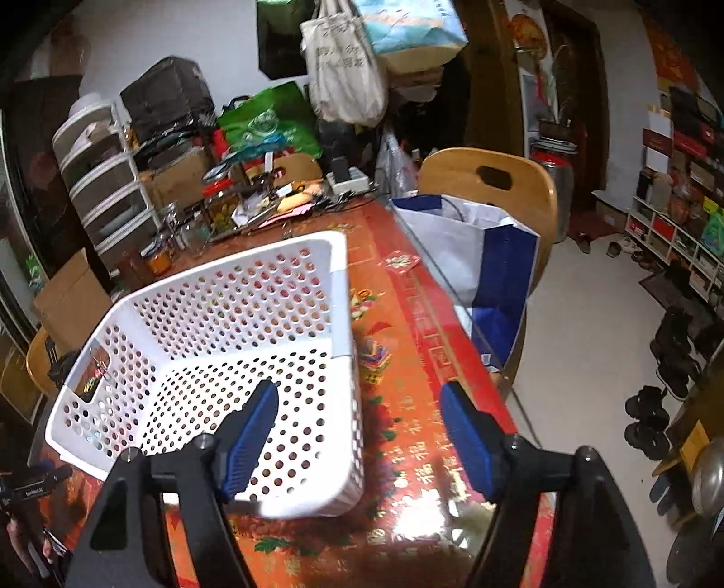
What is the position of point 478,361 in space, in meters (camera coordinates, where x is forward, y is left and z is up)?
(0.252, -0.117, -0.049)

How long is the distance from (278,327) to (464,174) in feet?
1.834

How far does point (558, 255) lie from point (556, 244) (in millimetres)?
154

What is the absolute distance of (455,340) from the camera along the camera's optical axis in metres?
0.277

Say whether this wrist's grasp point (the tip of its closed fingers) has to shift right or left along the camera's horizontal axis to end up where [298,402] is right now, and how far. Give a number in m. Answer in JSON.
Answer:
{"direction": "left", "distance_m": 0.056}

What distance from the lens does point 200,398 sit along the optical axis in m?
0.253

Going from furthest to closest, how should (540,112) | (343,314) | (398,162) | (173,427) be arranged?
(540,112) > (398,162) > (173,427) > (343,314)

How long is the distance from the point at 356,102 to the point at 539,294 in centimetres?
132.8

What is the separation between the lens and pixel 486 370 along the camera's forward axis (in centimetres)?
24.2

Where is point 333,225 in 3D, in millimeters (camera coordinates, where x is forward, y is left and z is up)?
(547, 53, 175)

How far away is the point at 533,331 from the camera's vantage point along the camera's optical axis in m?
1.160

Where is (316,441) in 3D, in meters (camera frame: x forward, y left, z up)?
(0.207, 0.035, -0.106)

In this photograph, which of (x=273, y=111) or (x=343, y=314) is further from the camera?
(x=273, y=111)

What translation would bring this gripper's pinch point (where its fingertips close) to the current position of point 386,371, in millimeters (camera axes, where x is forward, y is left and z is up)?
(139, -25, -23)

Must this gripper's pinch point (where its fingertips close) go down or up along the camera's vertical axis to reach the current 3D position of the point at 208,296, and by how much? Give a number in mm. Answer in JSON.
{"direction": "up", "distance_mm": 50}

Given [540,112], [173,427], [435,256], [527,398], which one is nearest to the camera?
[173,427]

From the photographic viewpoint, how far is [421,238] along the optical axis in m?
0.537

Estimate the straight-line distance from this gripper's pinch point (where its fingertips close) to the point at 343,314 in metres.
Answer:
0.039

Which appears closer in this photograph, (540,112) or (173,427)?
(173,427)

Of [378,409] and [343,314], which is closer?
[343,314]

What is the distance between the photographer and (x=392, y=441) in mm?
213

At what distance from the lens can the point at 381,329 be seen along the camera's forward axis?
31.2cm

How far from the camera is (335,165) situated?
25.56 inches

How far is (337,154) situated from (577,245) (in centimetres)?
180.6

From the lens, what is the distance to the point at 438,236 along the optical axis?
0.513 meters

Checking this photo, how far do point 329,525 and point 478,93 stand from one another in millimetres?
2174

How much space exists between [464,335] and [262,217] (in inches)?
20.85
